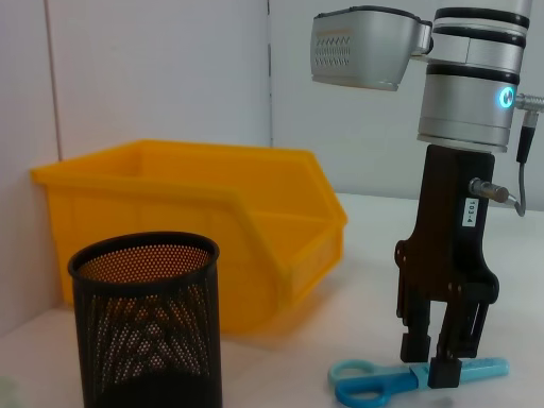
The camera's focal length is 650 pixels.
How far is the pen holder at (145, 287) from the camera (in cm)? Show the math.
True span ≈ 7.5 cm
Edges: (77, 323), (218, 320)
Span in pixels = √((218 − 77)² + (323 − 320)²) = 141 px
Depth = focal length × true span ÷ span in pixels = 650 × 7.5 ÷ 141 = 34.6 cm
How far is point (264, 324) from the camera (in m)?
0.480
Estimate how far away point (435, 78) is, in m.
0.365
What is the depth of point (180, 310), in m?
0.350
